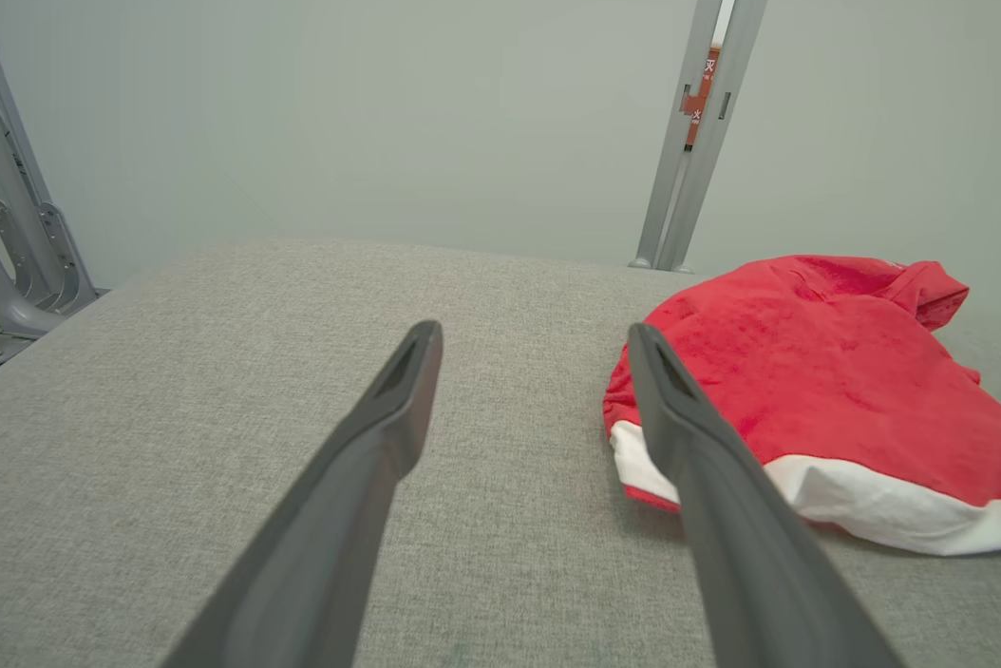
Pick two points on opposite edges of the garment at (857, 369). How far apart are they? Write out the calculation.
Physical span ≈ 19.3 cm
Opposite edges: (771, 259), (998, 548)
Span in the image = √((998 − 771)² + (548 − 259)²) = 367 px
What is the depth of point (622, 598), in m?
0.181
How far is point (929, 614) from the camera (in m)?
0.182
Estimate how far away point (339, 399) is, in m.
0.252
